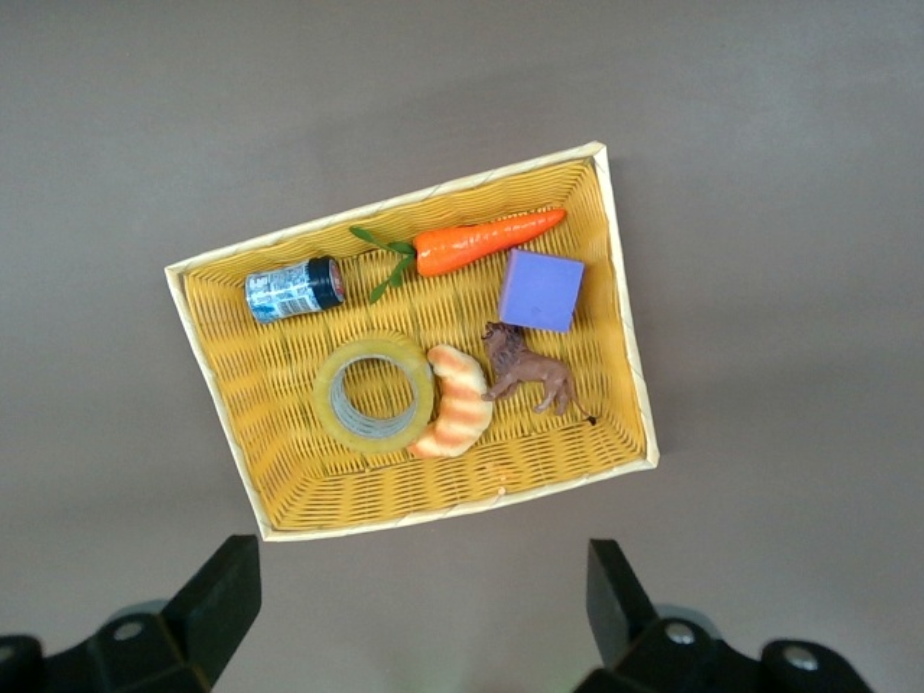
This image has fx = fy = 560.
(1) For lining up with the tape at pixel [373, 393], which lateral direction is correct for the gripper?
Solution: Left.
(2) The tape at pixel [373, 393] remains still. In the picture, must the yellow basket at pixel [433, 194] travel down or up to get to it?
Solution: Down.
